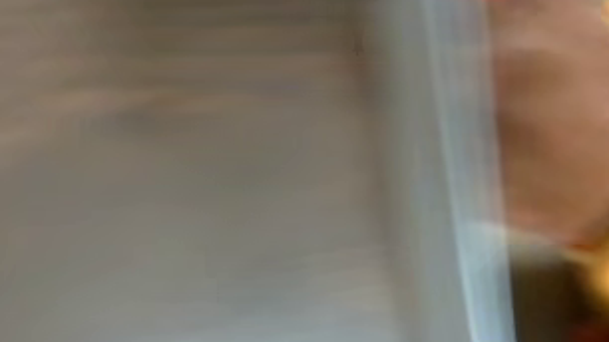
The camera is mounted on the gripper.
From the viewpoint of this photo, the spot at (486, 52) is 232 mm away.
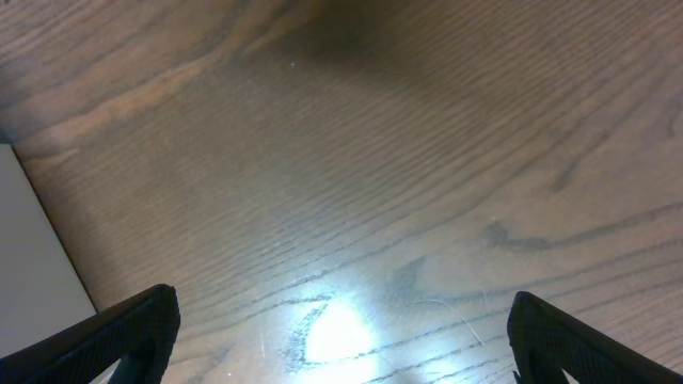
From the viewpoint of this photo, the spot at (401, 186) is 240 mm away.
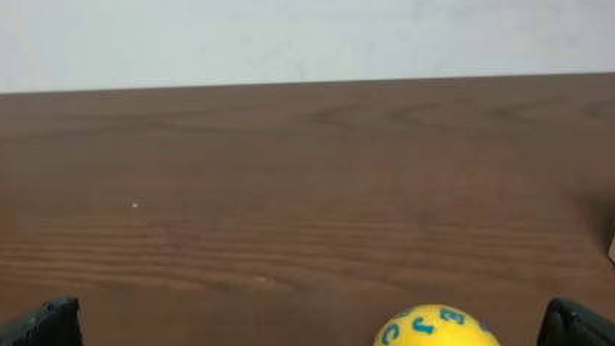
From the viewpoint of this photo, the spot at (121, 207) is 412 mm away.
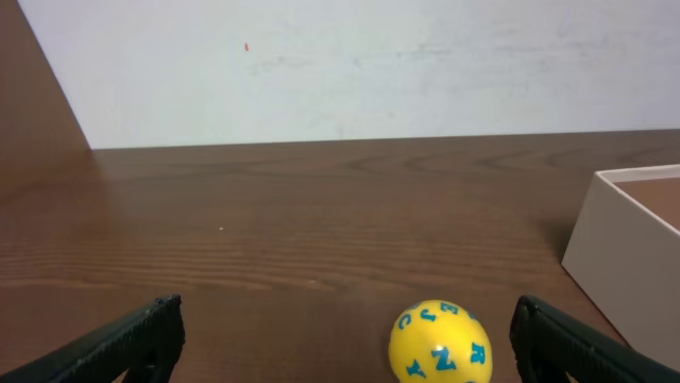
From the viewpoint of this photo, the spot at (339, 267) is 346 mm away.
